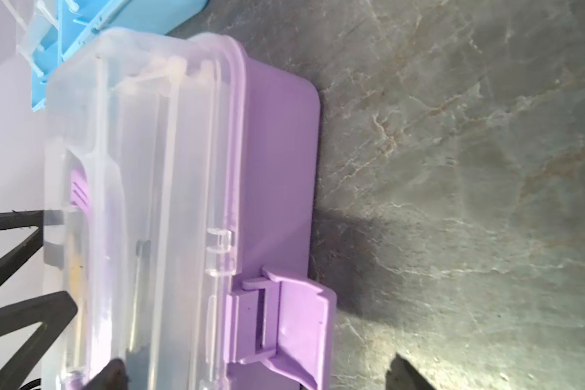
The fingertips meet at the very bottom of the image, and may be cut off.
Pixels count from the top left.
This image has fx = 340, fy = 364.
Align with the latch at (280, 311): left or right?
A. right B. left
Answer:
A. right
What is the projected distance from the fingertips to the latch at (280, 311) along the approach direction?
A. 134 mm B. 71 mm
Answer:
B. 71 mm
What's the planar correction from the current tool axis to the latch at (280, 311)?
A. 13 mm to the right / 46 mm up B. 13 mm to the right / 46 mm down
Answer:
B. 13 mm to the right / 46 mm down
